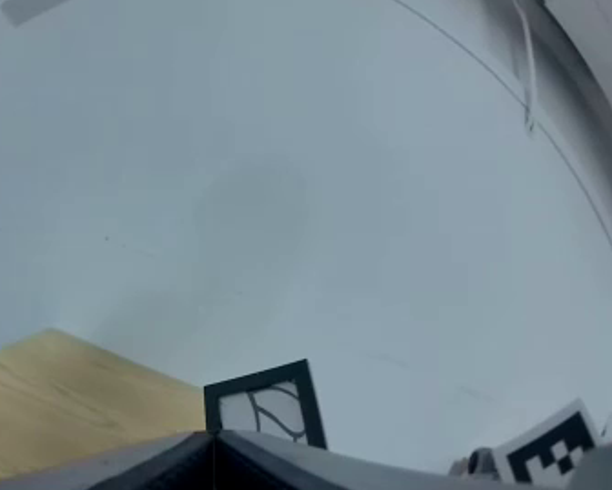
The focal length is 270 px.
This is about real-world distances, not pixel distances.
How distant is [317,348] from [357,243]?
274mm

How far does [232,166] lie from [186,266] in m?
0.252

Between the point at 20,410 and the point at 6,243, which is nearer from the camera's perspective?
the point at 20,410

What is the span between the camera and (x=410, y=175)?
0.790 meters

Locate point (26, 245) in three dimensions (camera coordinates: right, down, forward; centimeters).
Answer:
(-61.9, -2.7, 41.4)

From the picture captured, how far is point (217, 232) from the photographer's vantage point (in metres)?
0.587

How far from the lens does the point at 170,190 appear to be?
0.556m

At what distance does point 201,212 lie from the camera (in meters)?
0.577

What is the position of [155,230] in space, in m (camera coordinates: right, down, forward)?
(-0.319, -0.040, 0.536)

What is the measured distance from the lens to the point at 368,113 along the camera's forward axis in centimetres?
76.2

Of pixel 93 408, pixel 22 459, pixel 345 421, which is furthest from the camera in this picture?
pixel 345 421

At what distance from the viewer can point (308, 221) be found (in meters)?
0.666

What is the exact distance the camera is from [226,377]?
22.31 inches

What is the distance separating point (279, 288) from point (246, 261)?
0.323ft

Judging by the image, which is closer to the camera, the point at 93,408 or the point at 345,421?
the point at 93,408

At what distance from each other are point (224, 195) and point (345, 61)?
1.752 ft

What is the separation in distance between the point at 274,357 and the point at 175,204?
420mm

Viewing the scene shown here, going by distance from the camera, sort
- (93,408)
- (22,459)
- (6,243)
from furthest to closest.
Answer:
(6,243) > (93,408) > (22,459)

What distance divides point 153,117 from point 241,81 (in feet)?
0.767

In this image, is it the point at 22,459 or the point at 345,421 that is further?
the point at 345,421

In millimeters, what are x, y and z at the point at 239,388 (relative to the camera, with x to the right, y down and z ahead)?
(-57, 137, 234)

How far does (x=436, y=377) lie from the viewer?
78.4cm

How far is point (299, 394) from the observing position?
224 mm
